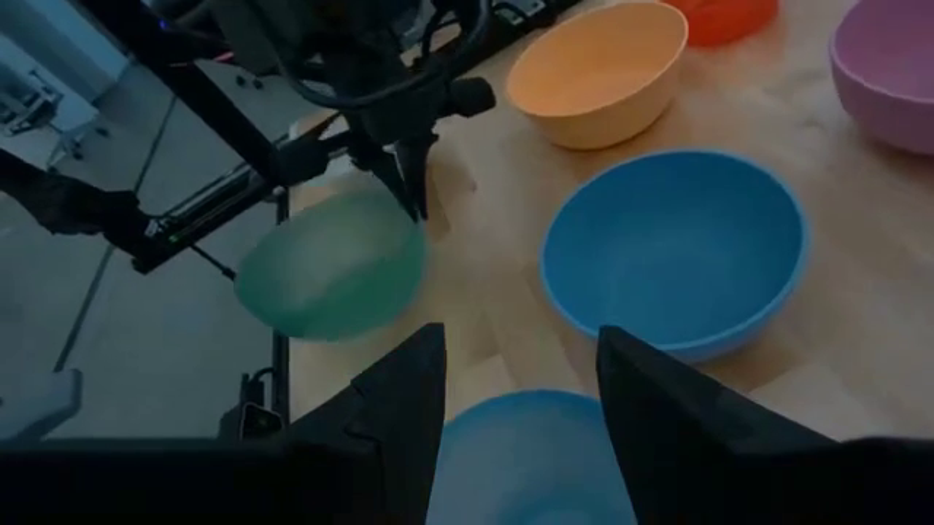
Input: How distant is the blue bowl at (x=676, y=247) from the gripper fingertips?
A) 41.8 cm
B) 27.1 cm
C) 64.6 cm
D) 17.5 cm
Output: B
Input: From the camera's perspective on the wrist, up or down to point at the pink bowl at (x=883, y=37)?
A) down
B) up
Output: B
Input: Checking alignment with the pink bowl at (x=883, y=37): does the arm go left or right?
A) right
B) left
Output: A
Input: Report the distance the pink bowl at (x=883, y=37) lies ahead of the fingertips along the gripper's heading.
A) 7.8 cm
B) 27.1 cm
C) 14.6 cm
D) 4.2 cm
Output: B
